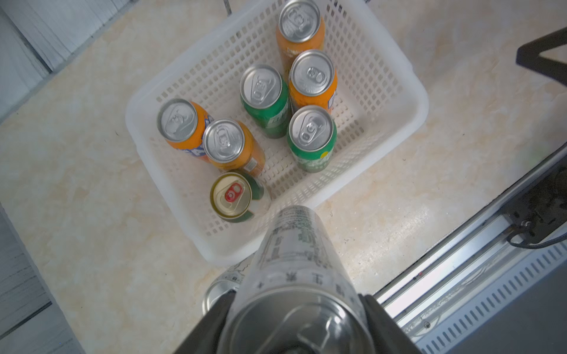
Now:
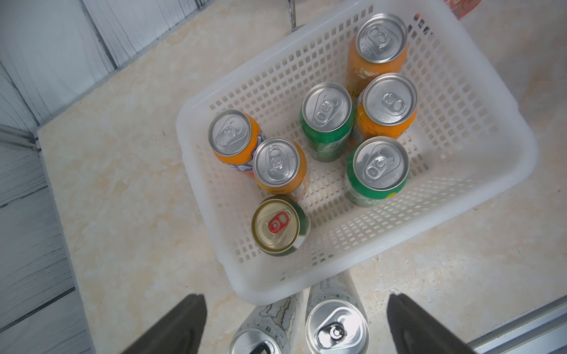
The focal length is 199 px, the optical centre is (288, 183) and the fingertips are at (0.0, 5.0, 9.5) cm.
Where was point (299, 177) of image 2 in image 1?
[247, 151]
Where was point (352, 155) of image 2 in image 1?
[288, 125]
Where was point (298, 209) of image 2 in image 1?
[249, 178]
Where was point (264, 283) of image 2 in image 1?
[231, 248]
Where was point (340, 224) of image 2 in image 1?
[296, 191]
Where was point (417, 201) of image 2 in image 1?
[351, 158]
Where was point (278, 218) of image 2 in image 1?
[232, 189]
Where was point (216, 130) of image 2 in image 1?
[164, 120]
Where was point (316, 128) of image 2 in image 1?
[255, 106]
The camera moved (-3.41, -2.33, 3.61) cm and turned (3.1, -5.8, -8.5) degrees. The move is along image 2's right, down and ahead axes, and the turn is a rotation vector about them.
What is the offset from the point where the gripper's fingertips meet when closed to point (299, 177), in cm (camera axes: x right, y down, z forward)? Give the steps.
In image 1: (247, 151)
Lens distortion: small
Without the rotation = (247, 151) rotated by (-3.1, 5.8, 8.5) degrees = (272, 158)
Disparity in x = 272 - 299 = -27 px
Pixels from centre = 272 - 288 = -16 px
Depth = (focal length * move right - pixels from centre * move ahead) / disparity = (199 * (-3.41) - (-16) * 3.61) / (-27) = (-678.59 - (-57.76)) / (-27) = -620.83 / (-27) = 23.0 cm
Right of the camera = (x - centre x) * depth / focal length = (299 - 288) * 23.0 / 199 = 1.3 cm
Down from the camera = (y - centre y) * depth / focal length = (177 - 183) * 23.0 / 199 = -0.7 cm
From the fingertips = (right, down, depth) - fingertips = (1.3, -0.7, 23.0) - (0.0, 5.0, 9.5) = (1.3, -5.7, 13.5) cm
Between the fingers? no
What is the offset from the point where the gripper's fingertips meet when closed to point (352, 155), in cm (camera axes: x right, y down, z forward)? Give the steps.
In image 1: (288, 125)
Lens distortion: small
Without the rotation = (288, 125) rotated by (-3.1, 5.8, 8.5) degrees = (316, 138)
Disparity in x = 316 - 352 = -36 px
Pixels from centre = 316 - 288 = 28 px
Depth = (focal length * move right - pixels from centre * move ahead) / disparity = (199 * (-3.41) - 28 * 3.61) / (-36) = (-678.59 - 101.08) / (-36) = -779.67 / (-36) = 21.7 cm
Right of the camera: about 7.0 cm
Down from the camera: about -2.9 cm
From the fingertips = (right, down, depth) - fingertips = (7.0, -2.9, 21.7) - (0.0, 5.0, 9.5) = (7.0, -7.9, 12.2) cm
Between the fingers? no
